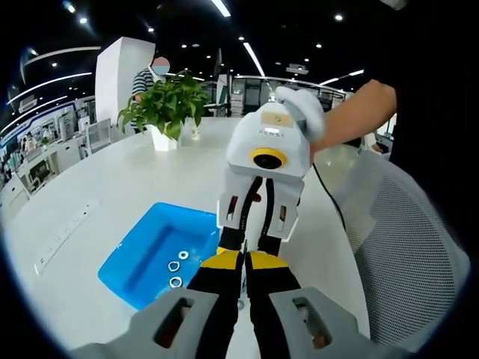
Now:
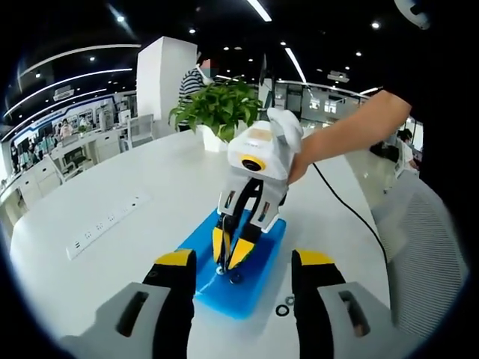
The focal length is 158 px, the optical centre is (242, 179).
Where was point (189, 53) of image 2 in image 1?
[147, 53]
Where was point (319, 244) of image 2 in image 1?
hidden
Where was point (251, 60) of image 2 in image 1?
[209, 56]
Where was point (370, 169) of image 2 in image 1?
[333, 156]
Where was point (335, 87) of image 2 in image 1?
[295, 80]
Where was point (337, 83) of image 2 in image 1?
[296, 75]
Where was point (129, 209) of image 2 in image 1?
[80, 218]
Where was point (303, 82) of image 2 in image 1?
[262, 76]
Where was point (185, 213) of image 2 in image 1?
[129, 217]
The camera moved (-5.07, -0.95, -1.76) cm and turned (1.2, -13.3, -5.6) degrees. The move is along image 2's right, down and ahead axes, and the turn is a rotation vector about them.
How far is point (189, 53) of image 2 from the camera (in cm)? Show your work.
Match in image 1: (147, 53)
Lens distortion: too large to triangulate
Estimated depth ≈ 256.1 cm
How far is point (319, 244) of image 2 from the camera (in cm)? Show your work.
Match in image 1: hidden, so can't triangulate
Estimated depth ≈ 25.6 cm
